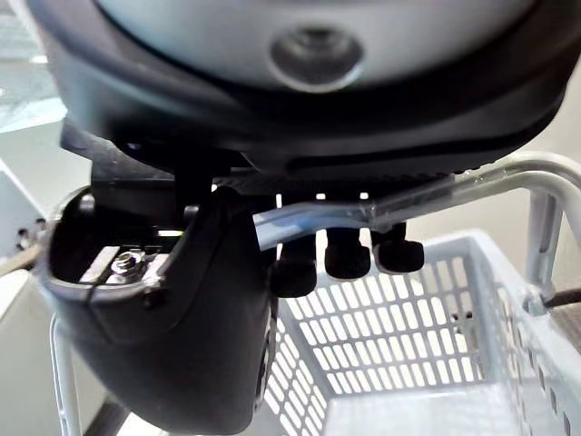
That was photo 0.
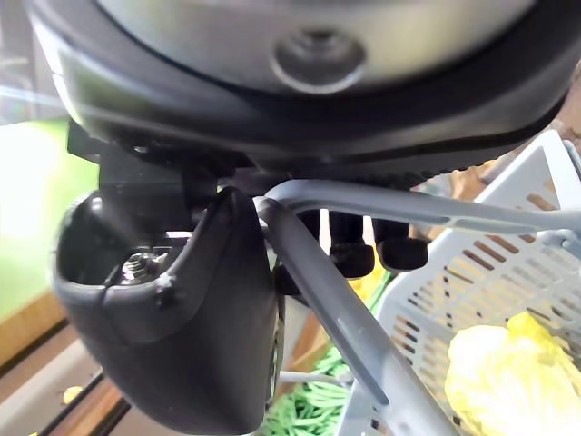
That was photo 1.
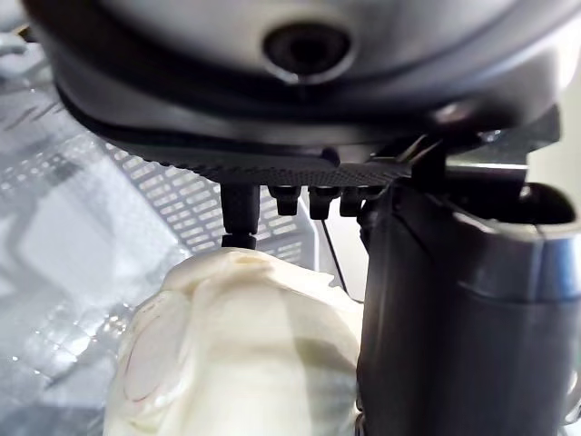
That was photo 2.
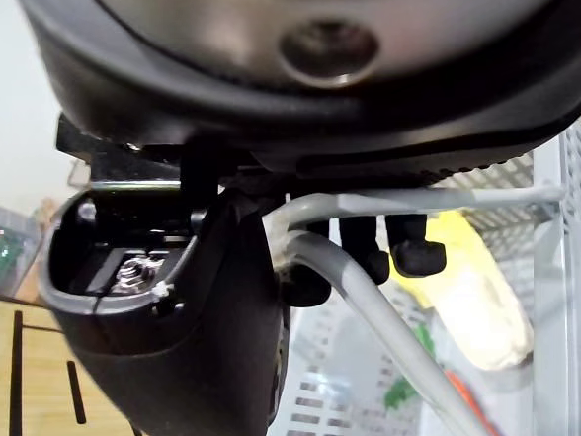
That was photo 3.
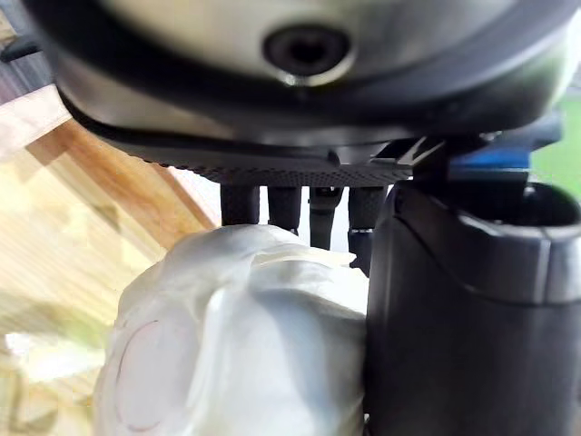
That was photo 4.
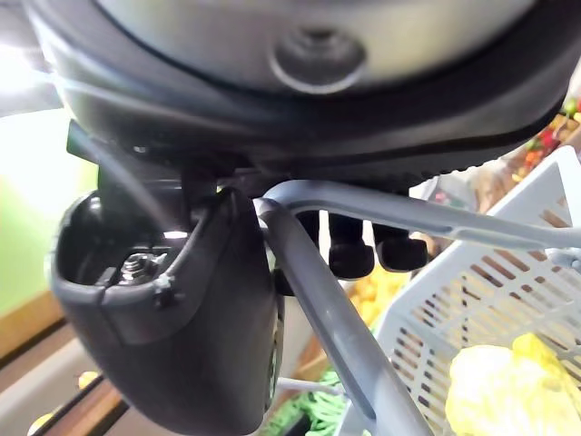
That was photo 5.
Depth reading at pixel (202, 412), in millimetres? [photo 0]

73 millimeters

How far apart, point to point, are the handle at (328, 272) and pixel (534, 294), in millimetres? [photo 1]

253 millimeters

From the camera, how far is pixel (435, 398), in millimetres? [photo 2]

50 millimeters

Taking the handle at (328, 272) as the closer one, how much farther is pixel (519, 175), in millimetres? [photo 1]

157 millimeters

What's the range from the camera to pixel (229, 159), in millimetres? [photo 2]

64 millimeters

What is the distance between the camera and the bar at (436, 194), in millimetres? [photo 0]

91 millimeters

